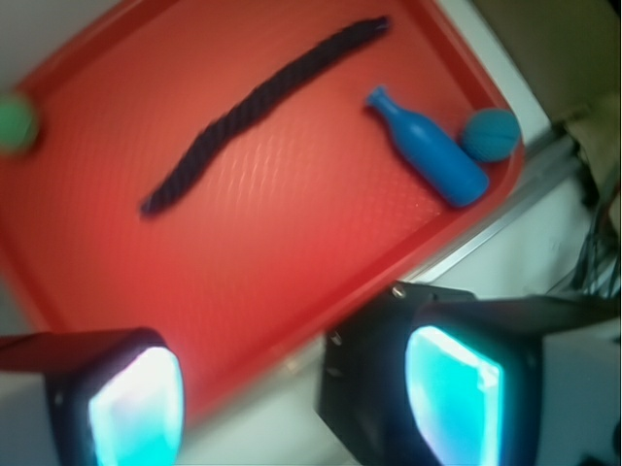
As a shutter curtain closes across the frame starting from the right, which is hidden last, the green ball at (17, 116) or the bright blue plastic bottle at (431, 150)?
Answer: The green ball.
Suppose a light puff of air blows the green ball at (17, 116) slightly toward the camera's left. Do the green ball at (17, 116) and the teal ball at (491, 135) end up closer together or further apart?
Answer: Further apart.
